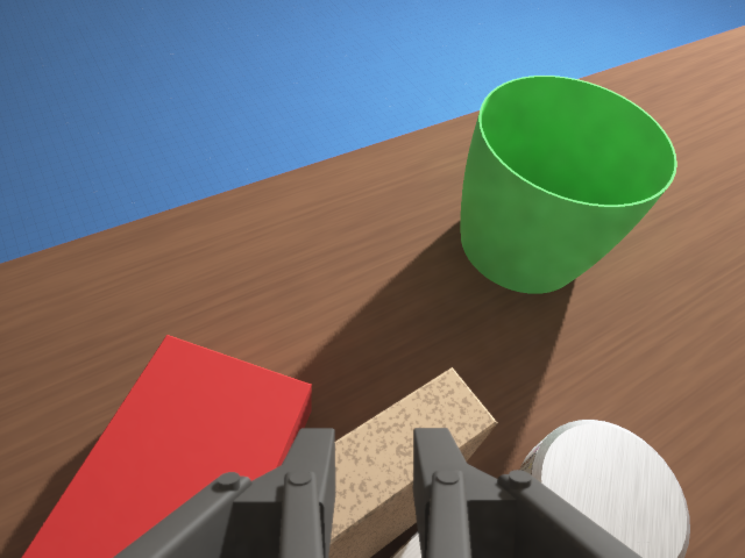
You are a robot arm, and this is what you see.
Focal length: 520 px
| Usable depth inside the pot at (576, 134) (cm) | 10.5 |
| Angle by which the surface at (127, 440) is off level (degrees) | 0 |
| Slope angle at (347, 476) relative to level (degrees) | 0 |
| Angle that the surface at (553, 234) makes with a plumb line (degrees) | 4 |
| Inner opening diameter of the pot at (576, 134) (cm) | 12.3 |
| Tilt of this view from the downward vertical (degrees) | 36 |
